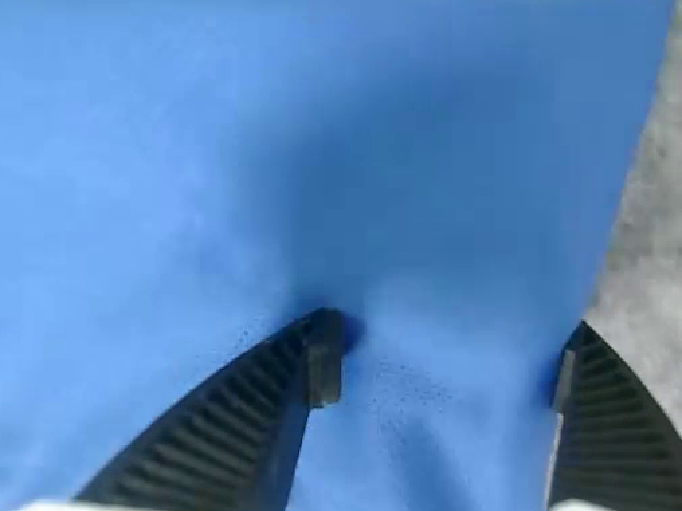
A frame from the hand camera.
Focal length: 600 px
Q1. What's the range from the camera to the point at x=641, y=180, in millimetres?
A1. 113 millimetres or so.

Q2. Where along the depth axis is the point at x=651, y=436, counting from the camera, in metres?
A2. Close to 0.088 metres.

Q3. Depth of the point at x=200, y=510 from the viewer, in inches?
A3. I'd say 3.2 inches.

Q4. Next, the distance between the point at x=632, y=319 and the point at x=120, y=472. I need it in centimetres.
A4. Best guess: 10.5 centimetres.

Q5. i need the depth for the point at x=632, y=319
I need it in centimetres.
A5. Close to 13.0 centimetres.

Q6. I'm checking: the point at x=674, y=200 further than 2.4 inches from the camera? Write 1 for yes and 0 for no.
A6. 1

